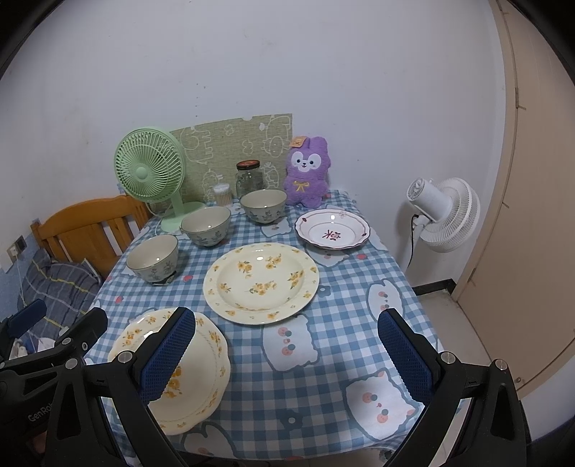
nearer item, the small maroon-trimmed plate @ [332, 229] vs the round yellow-flowered plate @ [261, 283]:
the round yellow-flowered plate
the tablecloth @ [323, 359] camera distance:
28.2 cm
farther one between the purple toy @ [306, 176] and the surface at [280, 328]:
the purple toy @ [306, 176]
foreground pick, the surface at [360, 143] vs the surface at [255, 406]:
the surface at [255, 406]
dist the purple toy @ [306, 176] to the small maroon-trimmed plate @ [332, 229]:
18.4 cm
the surface at [444, 185] camera distance:
64.7 cm
the surface at [263, 231] camera distance:
56.7 cm
the surface at [280, 328] to the tablecloth @ [323, 359] dist:
8.5 cm
